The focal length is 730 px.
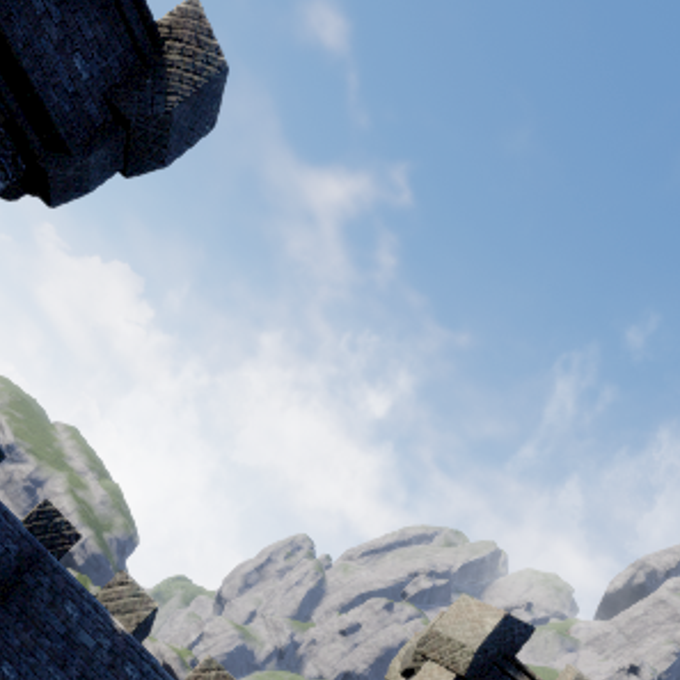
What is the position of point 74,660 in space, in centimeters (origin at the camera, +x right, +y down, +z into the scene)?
(-468, 564, 1161)

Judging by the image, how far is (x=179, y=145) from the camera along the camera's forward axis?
1192 centimetres

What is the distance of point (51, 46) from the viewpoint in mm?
10013

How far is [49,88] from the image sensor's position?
1008 cm

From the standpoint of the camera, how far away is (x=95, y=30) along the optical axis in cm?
1042

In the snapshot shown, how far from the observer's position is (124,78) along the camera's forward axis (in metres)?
10.9

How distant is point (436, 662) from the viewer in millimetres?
16669

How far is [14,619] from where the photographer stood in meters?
11.8

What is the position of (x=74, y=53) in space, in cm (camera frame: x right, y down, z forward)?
(-366, -377, 1027)

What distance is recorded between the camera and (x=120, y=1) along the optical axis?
10.5 metres

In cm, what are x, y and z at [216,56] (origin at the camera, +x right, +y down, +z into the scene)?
(-193, -403, 1149)

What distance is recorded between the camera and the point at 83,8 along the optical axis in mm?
10250
